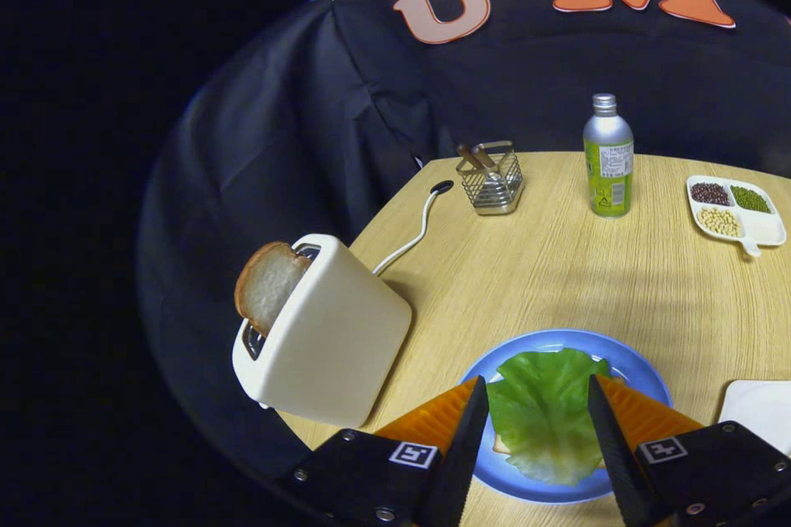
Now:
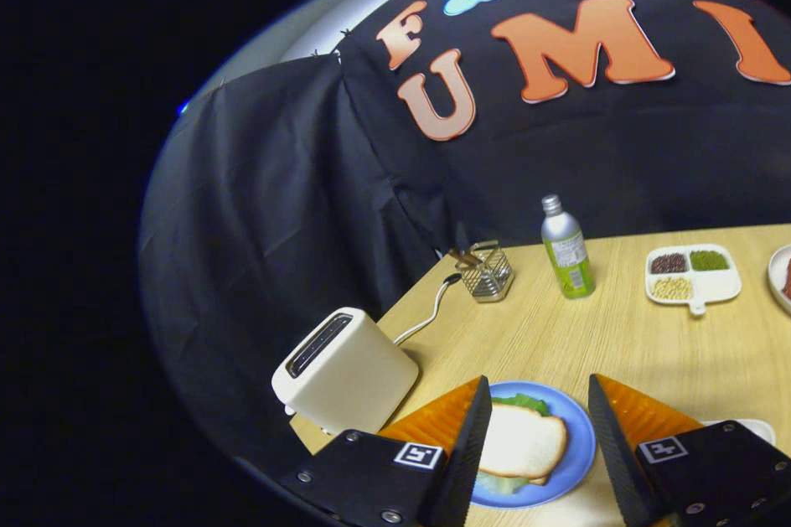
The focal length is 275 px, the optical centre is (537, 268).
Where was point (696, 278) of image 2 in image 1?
[742, 216]
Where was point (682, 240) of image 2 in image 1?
[717, 172]
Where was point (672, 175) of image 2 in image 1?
[711, 106]
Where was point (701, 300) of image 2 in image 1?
[753, 241]
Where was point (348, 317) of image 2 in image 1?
[315, 249]
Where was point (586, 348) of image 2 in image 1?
[633, 281]
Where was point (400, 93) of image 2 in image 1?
[396, 6]
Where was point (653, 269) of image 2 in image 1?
[695, 196]
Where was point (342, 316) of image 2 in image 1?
[307, 247]
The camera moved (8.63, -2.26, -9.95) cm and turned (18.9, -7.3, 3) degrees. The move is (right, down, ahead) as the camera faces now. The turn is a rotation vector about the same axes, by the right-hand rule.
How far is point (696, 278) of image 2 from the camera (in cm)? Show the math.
Same point in image 1: (742, 216)
Lens distortion: too large to triangulate
Estimated depth ≈ 39.5 cm
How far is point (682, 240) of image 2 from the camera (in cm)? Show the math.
Same point in image 1: (717, 172)
Lens distortion: too large to triangulate
Estimated depth ≈ 53.7 cm
